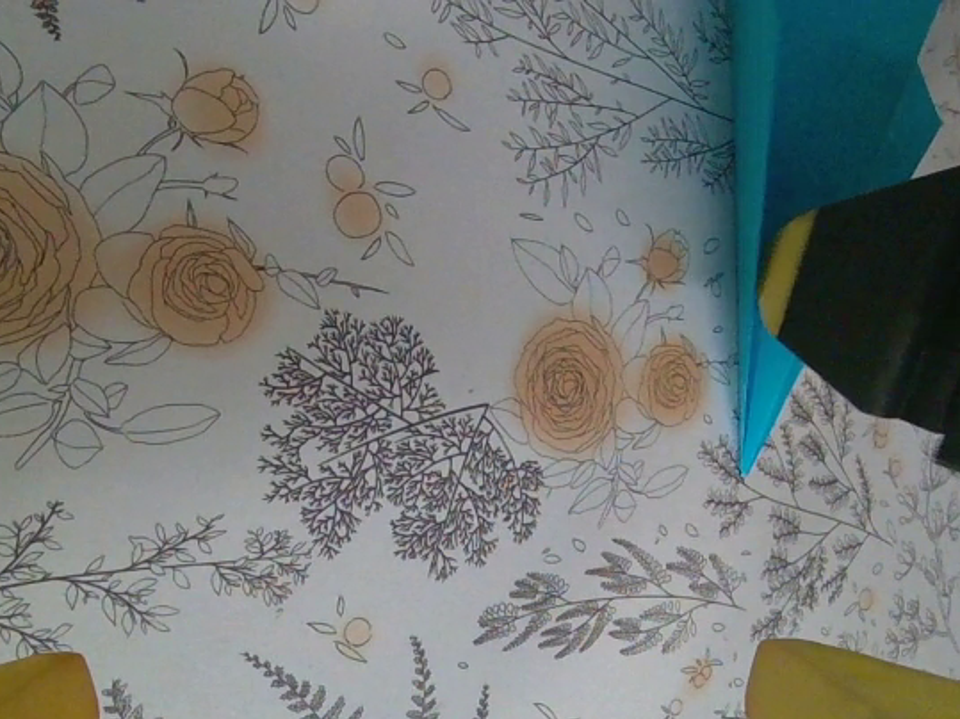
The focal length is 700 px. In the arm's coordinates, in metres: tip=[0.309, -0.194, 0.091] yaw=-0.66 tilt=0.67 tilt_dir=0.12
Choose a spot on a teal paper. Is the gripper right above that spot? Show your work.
Teal paper: at (837, 123)
Where the gripper would land: (258, 581)
Error right in the image ≈ 0.188 m
Error up in the image ≈ 0.132 m
Image right, in the arm's axes = (cos(yaw), sin(yaw)) = (cos(-0.66), sin(-0.66)) = (0.790, -0.613)
Image up, in the arm's axes = (-sin(yaw), cos(yaw)) = (0.613, 0.790)
Move = error right × image right + error up × image up = 0.188 × (0.790, -0.613) + 0.132 × (0.613, 0.790) = (0.229, -0.011) m
Target = tip + move = (0.309, -0.194) + (0.229, -0.011) = (0.538, -0.205) m
Length of the move = √(0.229² + (-0.011)²) = 0.229 m
Lined up (within 0.02 m)? 0.229 ≥ 0.02, so no
